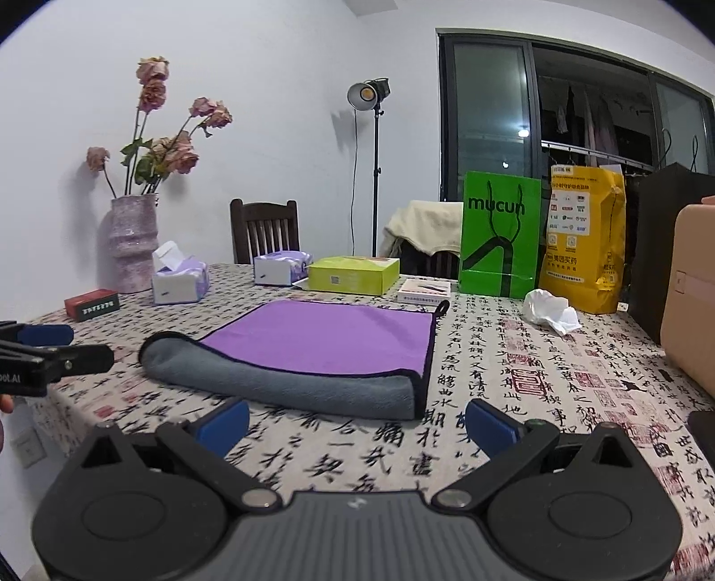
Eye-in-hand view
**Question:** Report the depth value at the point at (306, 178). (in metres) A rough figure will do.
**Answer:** Maybe 1.6 m.

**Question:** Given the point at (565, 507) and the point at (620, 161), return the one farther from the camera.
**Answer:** I think the point at (620, 161).

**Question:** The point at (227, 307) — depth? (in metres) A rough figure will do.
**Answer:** Roughly 0.6 m from the viewpoint.

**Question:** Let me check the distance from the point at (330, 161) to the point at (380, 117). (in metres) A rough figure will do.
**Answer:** I'd say 0.5 m.

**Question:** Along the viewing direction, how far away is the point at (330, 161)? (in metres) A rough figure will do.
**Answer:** That's 1.8 m.

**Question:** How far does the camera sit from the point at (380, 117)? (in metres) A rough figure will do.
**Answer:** Roughly 1.9 m.

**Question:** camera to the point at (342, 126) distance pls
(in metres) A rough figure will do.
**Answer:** Around 1.8 m.

